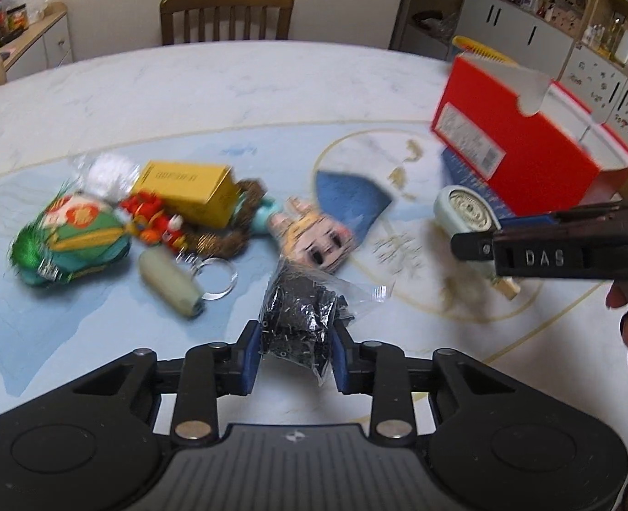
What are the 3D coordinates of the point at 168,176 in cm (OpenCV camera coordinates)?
(-9.9, -5.4, 21.6)

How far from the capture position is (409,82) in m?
0.51

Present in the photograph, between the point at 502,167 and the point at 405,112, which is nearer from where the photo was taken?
the point at 502,167

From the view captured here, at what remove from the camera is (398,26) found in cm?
263.8

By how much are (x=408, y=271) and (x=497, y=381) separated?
0.18 metres

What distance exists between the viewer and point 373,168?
32.8 centimetres

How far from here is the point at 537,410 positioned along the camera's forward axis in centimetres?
5.9

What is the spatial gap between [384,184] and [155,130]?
240mm

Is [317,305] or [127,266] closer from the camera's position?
[317,305]

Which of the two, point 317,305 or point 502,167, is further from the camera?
point 502,167

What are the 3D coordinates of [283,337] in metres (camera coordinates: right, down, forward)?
(-0.013, 0.035, 0.143)

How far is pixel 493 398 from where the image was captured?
0.221 feet

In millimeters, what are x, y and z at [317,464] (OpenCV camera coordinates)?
(1, 37, 52)

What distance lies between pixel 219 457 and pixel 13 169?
378mm

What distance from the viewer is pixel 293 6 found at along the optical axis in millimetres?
1039

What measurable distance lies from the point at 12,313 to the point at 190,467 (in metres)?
0.22

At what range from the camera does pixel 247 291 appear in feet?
0.72

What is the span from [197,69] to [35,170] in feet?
0.89

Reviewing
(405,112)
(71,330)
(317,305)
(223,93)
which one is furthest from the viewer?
(405,112)

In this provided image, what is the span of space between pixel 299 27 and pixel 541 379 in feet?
4.43

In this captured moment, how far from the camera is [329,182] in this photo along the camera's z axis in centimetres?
30.2

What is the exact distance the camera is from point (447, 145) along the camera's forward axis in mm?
387

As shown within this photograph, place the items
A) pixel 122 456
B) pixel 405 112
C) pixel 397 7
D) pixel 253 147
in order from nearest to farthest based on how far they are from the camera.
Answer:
pixel 122 456 < pixel 253 147 < pixel 405 112 < pixel 397 7
